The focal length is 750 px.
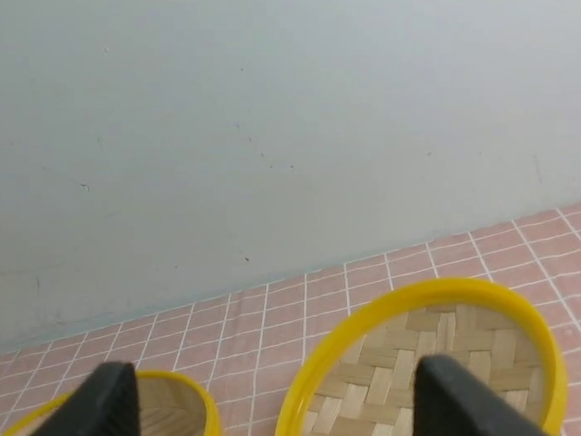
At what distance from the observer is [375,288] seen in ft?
2.65

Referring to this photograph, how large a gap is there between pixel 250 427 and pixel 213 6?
1.352 ft

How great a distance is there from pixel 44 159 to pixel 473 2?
0.49 m

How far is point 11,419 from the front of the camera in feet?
2.62

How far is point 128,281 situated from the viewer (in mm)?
909

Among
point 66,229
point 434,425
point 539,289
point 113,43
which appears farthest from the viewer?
point 66,229

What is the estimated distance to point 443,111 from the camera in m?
0.80

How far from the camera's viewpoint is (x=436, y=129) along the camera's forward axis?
809 millimetres

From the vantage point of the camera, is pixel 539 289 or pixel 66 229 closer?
pixel 539 289

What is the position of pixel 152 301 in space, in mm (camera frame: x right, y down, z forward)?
(-171, 104, 919)

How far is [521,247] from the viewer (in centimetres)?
79.5

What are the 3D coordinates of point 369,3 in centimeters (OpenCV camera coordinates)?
(7.8, -21.2, 74.7)

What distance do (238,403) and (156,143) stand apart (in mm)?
305

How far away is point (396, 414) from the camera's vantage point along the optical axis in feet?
1.88

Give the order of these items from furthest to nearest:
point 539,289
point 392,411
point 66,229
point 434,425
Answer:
point 66,229
point 539,289
point 392,411
point 434,425

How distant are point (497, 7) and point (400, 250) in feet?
0.93

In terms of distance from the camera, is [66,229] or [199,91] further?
[66,229]

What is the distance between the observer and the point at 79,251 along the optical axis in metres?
0.89

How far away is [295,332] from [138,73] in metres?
0.32

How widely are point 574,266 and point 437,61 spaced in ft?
0.79

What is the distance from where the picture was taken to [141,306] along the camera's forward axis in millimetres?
923

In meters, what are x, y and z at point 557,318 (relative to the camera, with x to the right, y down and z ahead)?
(0.229, 0.087, 0.663)

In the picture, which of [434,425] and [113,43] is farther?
[113,43]
